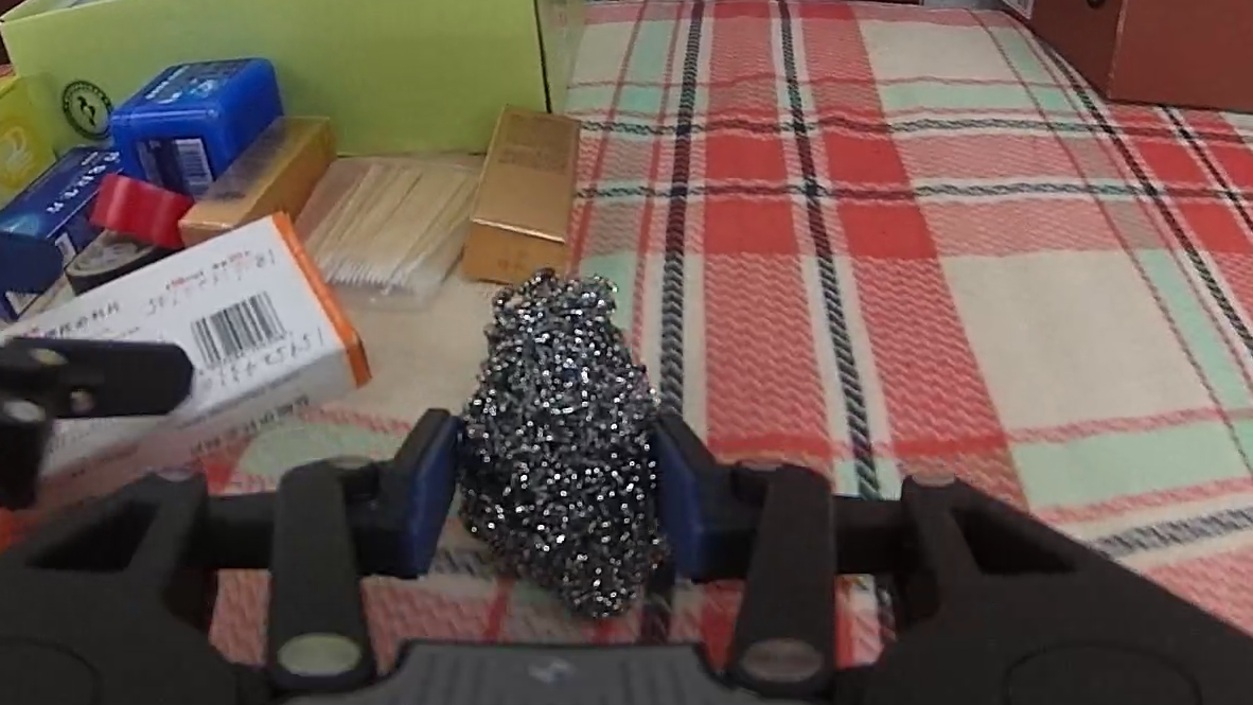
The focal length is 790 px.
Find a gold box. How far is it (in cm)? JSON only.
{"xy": [524, 193], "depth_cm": 25.8}
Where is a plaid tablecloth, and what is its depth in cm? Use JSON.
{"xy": [972, 241], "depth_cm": 25.2}
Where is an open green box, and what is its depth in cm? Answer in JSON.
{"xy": [336, 29], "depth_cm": 30.1}
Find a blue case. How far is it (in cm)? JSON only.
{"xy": [198, 124], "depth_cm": 27.4}
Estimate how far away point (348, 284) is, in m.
0.258
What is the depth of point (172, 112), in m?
0.275
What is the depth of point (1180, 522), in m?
0.144
